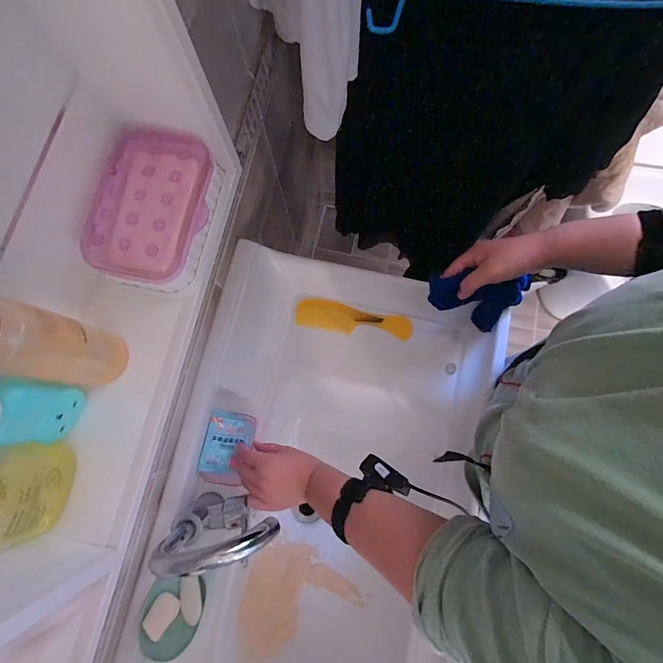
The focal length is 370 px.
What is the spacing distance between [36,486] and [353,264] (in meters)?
1.40

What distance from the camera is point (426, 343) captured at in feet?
2.17

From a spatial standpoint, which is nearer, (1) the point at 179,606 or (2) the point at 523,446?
(2) the point at 523,446

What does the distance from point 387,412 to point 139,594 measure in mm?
456

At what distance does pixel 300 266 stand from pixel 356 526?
0.42 m

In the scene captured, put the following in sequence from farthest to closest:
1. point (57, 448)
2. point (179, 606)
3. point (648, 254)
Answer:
point (179, 606) → point (648, 254) → point (57, 448)

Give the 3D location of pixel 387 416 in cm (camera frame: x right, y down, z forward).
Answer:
(10.1, 15.3, 66.9)

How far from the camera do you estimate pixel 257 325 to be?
2.093ft

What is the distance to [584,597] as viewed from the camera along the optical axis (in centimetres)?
21.1

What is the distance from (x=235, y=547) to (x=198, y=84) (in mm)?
411

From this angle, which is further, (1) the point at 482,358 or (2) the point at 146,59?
(1) the point at 482,358

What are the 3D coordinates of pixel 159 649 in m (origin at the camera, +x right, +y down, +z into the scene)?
(-0.227, 0.421, 0.492)

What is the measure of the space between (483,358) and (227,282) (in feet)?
1.48

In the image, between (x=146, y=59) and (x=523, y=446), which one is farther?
(x=523, y=446)

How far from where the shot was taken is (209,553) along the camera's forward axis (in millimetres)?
371

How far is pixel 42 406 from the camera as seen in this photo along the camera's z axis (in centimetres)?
25.0

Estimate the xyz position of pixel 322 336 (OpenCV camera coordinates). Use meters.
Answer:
(-0.015, 0.008, 0.666)

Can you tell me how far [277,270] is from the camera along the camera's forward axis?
65.0cm

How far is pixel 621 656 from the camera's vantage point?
184mm

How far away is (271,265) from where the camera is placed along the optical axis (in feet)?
2.12

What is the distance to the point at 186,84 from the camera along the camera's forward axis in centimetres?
24.8

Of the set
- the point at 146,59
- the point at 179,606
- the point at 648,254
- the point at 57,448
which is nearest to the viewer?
the point at 146,59

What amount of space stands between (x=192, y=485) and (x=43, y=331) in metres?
0.44
